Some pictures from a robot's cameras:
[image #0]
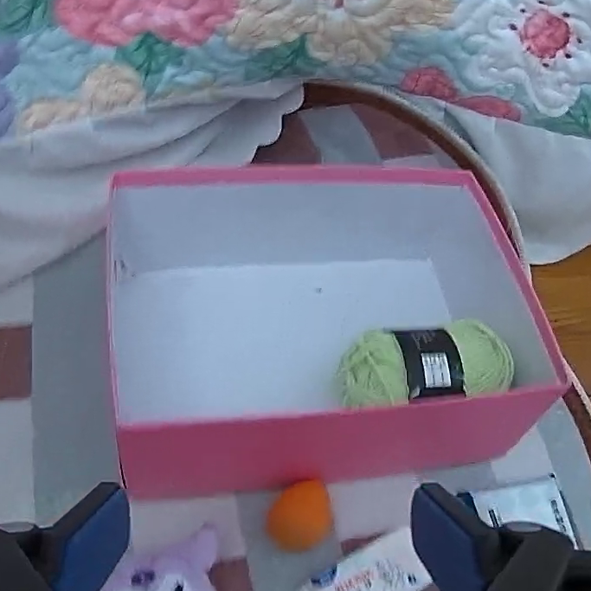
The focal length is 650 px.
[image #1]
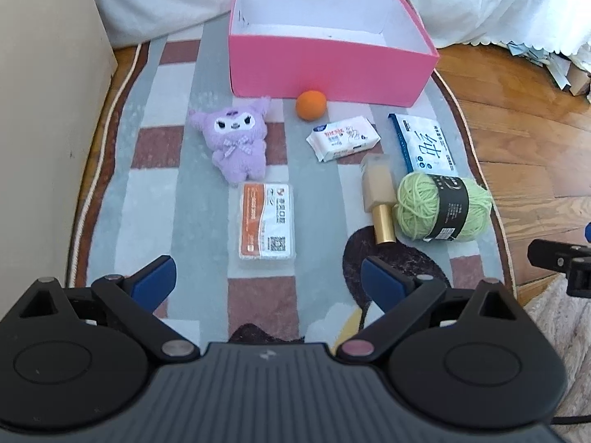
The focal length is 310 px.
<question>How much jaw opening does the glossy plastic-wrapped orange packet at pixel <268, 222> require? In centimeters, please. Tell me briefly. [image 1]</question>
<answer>roughly 5.4 cm</answer>
